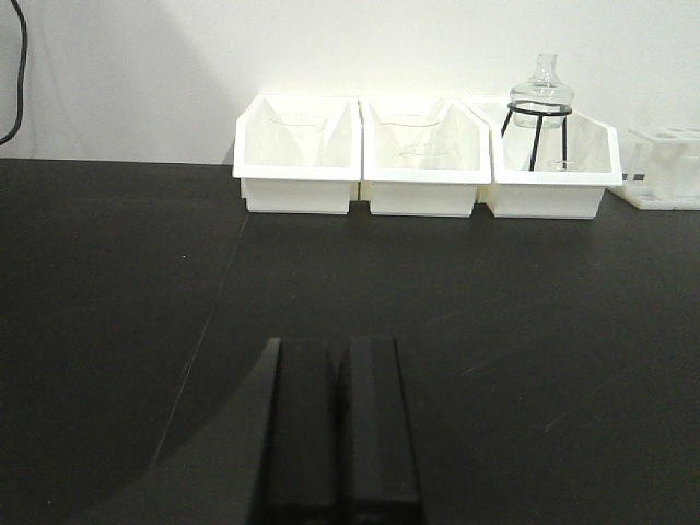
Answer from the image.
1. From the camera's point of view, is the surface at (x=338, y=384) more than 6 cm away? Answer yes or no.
yes
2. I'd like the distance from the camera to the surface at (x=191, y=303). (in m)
0.483 m
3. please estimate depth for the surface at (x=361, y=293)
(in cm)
50.9 cm
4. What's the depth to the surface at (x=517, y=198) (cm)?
67.8 cm
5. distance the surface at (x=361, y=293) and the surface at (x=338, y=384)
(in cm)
41.3 cm
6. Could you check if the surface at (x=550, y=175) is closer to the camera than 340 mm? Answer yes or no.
no
